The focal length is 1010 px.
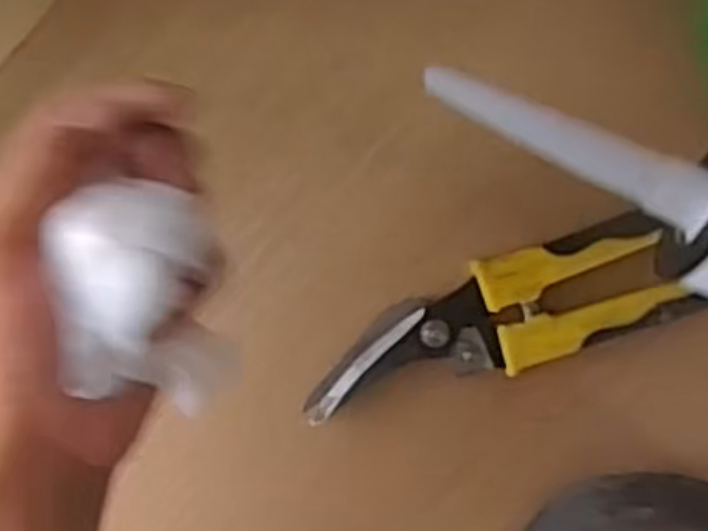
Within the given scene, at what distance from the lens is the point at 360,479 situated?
19.21 inches

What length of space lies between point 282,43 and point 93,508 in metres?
0.233

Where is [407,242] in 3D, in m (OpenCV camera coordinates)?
(0.022, -0.010, 0.482)

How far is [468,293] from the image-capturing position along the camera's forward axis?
1.555 feet

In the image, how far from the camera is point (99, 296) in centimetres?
30.3

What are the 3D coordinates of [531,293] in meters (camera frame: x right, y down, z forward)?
(0.075, 0.013, 0.474)

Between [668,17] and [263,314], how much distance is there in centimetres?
21.4

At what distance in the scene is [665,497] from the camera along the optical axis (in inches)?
18.04

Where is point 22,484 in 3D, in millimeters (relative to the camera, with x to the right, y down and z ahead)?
(-107, 71, 313)

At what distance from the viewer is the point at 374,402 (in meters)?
0.479

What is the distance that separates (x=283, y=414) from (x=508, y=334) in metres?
0.107

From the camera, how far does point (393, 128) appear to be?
0.477m

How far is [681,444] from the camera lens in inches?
19.61

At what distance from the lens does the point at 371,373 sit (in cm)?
47.4

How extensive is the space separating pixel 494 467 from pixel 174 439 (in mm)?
151

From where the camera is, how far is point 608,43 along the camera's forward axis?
1.561 feet

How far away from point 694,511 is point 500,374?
0.312 feet

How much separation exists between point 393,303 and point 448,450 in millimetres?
74
